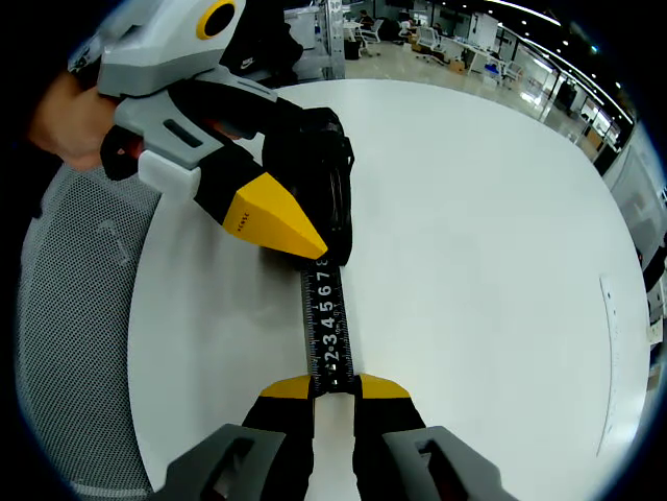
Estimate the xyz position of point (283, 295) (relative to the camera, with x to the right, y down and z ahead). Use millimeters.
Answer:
(-39, 23, 155)

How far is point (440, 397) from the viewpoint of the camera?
12.1 centimetres

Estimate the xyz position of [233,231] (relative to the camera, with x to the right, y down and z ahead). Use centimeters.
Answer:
(-4.9, -1.6, 9.5)

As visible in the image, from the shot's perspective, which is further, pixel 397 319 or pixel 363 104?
pixel 363 104

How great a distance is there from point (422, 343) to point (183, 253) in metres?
0.222

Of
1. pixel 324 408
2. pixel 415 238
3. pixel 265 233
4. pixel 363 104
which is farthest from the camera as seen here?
pixel 363 104

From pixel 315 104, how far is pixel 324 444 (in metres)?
0.407

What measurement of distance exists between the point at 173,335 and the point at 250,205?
0.493 ft

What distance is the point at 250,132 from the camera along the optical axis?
142mm

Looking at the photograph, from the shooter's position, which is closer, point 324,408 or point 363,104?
point 324,408

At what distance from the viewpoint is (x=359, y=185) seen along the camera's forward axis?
191mm

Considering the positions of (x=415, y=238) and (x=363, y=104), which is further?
(x=363, y=104)

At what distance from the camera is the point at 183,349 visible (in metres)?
0.142

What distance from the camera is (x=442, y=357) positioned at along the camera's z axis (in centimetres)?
13.2

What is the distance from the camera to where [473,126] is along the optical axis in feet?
0.765

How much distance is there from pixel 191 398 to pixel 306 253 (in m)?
0.157

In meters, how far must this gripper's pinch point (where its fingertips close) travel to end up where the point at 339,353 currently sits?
0.023

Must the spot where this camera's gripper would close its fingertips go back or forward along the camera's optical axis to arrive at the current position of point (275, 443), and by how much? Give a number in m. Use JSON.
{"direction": "back", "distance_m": 0.077}

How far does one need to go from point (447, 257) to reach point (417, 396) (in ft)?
0.351

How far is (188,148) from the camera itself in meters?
0.073

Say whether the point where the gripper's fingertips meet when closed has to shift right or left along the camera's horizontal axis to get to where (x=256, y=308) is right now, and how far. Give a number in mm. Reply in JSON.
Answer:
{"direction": "left", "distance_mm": 63}

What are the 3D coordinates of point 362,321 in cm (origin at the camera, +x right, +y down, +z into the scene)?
(1.7, 3.9, 14.6)

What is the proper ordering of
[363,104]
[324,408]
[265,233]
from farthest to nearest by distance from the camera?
1. [363,104]
2. [324,408]
3. [265,233]

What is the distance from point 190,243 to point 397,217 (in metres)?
0.195

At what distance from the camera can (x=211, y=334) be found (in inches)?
5.76

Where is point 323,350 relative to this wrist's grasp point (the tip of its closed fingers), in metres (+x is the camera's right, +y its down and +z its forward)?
(-0.011, -0.017, -0.016)

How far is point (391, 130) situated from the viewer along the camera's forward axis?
22.3 centimetres
